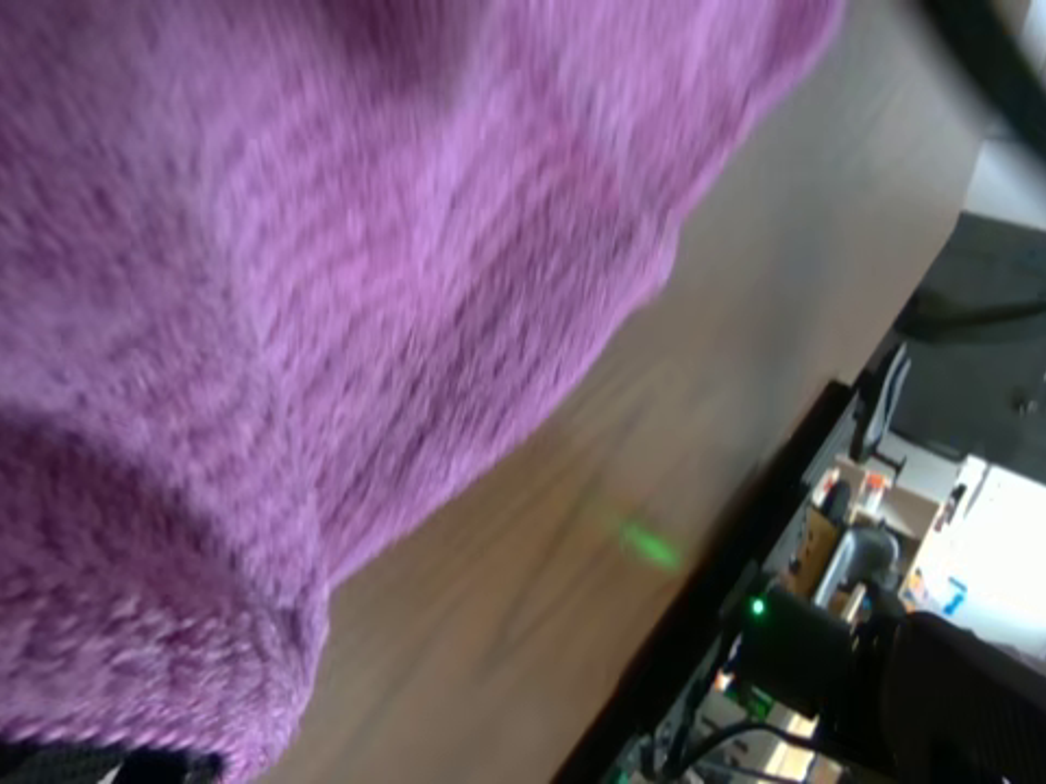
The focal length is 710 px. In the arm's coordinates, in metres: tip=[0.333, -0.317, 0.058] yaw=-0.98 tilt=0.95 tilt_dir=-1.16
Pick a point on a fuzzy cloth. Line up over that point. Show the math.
Fuzzy cloth: at (266, 229)
Going straight down, the gripper lands at: (277, 470)
Gap right in the picture ≈ 0.009 m
Gap up in the picture ≈ 0.041 m
Picture right, in the arm's axes = (cos(yaw), sin(yaw)) = (cos(-0.98), sin(-0.98)) = (0.557, -0.830)
Picture up, in the arm's axes = (-sin(yaw), cos(yaw)) = (0.830, 0.557)
Move = gap right · picture right + gap up · picture up = 0.009 · (0.557, -0.830) + 0.041 · (0.830, 0.557) = (0.039, 0.015) m
Target = tip + move = (0.333, -0.317) + (0.039, 0.015) = (0.372, -0.302) m
Length of the move = √(0.039² + 0.015²) = 0.042 m
Already lined up (within 0.02 m)? 0.042 ≥ 0.02, so no
